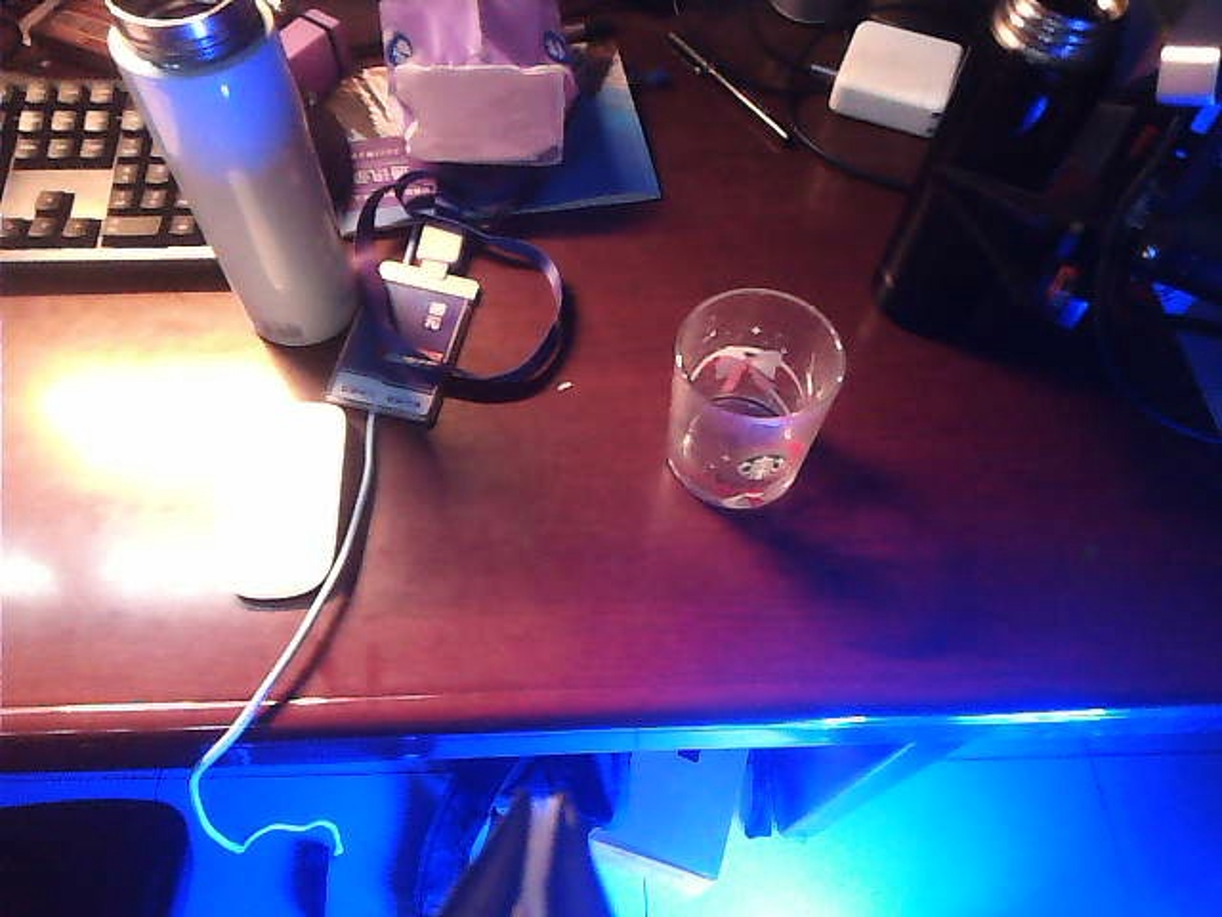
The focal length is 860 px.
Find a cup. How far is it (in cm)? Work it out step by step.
Location: (755, 400)
Endpoints: (747, 509), (765, 290)
Apparent size = √((765 - 747)² + (509 - 290)²) = 220 px
Actual size ≈ 11.4 cm
Distance = focal length · actual size / apparent size = 860 · 11.4 / 220 = 44.6 cm
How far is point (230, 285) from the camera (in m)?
0.48
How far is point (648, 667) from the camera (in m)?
0.42
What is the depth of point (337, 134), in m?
0.58
